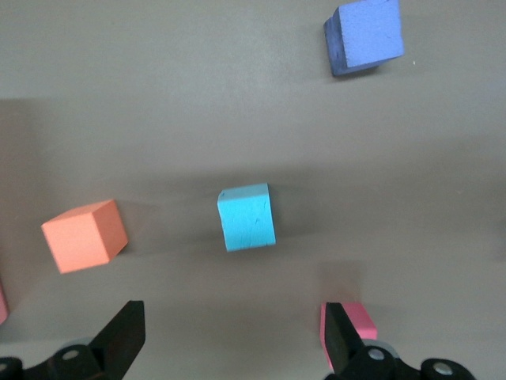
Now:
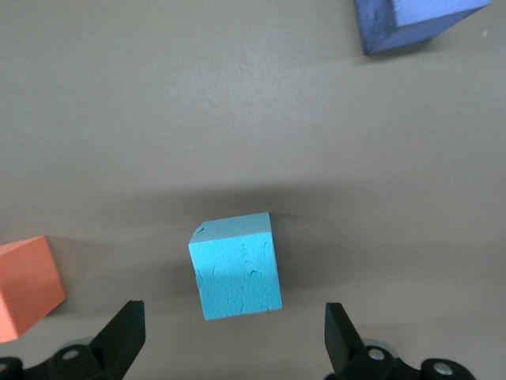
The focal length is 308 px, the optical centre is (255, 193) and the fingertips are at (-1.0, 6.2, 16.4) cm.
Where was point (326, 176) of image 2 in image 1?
[307, 159]
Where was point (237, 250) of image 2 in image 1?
[247, 206]
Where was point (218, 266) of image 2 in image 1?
[235, 216]
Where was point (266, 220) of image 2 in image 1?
[265, 188]
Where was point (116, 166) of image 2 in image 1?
[163, 152]
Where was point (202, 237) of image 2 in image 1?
[224, 198]
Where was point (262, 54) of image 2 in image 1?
[263, 75]
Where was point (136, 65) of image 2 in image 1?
[177, 82]
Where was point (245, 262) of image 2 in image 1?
[252, 214]
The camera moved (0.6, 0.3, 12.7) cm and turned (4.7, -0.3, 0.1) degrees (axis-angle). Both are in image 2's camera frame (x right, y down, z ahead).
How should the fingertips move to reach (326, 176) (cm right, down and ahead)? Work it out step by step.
In image 1: (307, 159)
Lens distortion: small
Without the rotation = (307, 159) rotated by (-4.7, 0.3, -0.1) degrees = (308, 184)
Parallax in x = 308 − 326 = -18 px
Pixels from centre = 308 − 255 = 53 px
Depth = (focal length × move right − pixels from centre × move ahead) ÷ parallax = (308 × 0.6 − 53 × 12.7) ÷ (-18) = (184.8 − 673.1) ÷ (-18) = -488.3 ÷ (-18) = 27.1 cm
Right of the camera = (x − centre x) × depth ÷ focal length = (326 − 255) × 27.1 ÷ 308 = 6.2 cm
Down from the camera = (y − centre y) × depth ÷ focal length = (176 − 193) × 27.1 ÷ 308 = -1.5 cm
Offset = (right, down, depth) − fingertips = (6.2, -1.5, 27.1) − (-1.0, 6.2, 16.4) = (7.2, -7.7, 10.7) cm
Between the fingers? no
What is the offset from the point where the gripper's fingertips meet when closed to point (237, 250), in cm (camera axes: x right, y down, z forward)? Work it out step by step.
In image 1: (247, 206)
Lens distortion: small
Without the rotation = (247, 206) rotated by (-4.7, 0.3, -0.1) degrees = (249, 231)
Parallax in y = 231 − 250 = -19 px
Pixels from centre = 231 − 193 = 38 px
Depth = (focal length × move down − pixels from centre × move ahead) ÷ parallax = (308 × 0.3 − 38 × 12.7) ÷ (-19) = (92.4 − 482.6) ÷ (-19) = -390.2 ÷ (-19) = 20.5 cm
Right of the camera = (x − centre x) × depth ÷ focal length = (237 − 255) × 20.5 ÷ 308 = -1.2 cm
Down from the camera = (y − centre y) × depth ÷ focal length = (250 − 193) × 20.5 ÷ 308 = 3.8 cm
Offset = (right, down, depth) − fingertips = (-1.2, 3.8, 20.5) − (-1.0, 6.2, 16.4) = (-0.2, -2.4, 4.1) cm
Between the fingers? no
